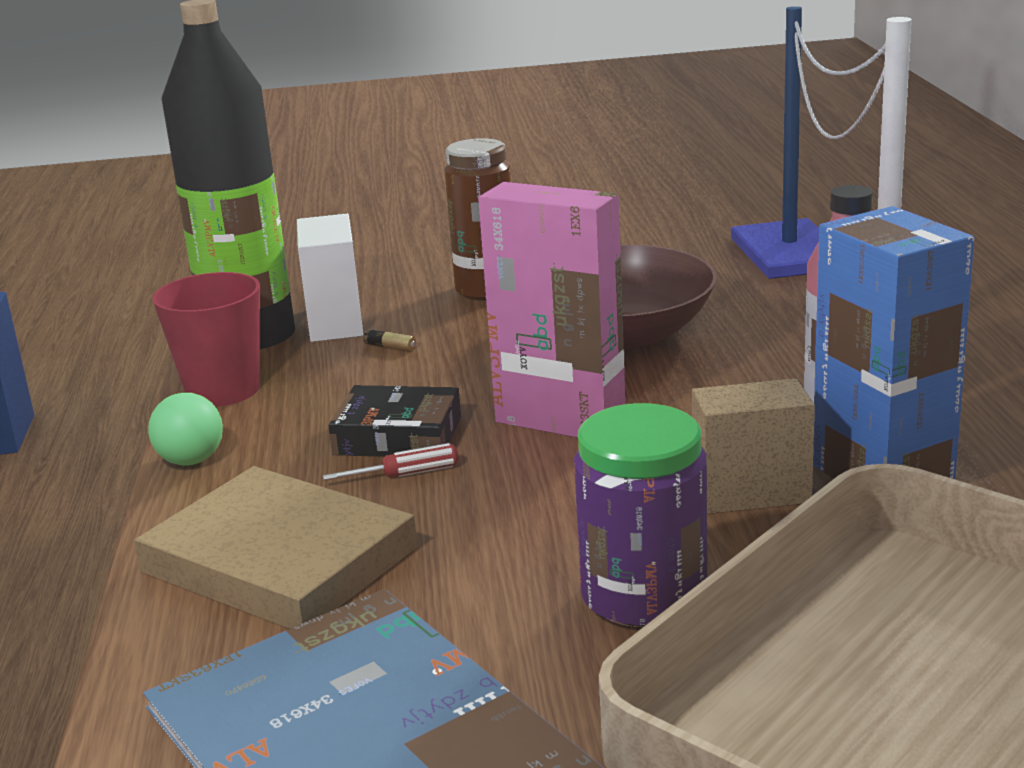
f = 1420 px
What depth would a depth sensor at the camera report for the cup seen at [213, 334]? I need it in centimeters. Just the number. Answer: 117.7
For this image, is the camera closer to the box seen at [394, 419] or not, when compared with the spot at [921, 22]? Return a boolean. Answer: True
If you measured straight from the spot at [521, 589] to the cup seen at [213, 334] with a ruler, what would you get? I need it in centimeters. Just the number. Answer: 39.4
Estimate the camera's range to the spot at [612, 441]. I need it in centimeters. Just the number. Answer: 85.2
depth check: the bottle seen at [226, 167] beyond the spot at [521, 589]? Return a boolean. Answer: True
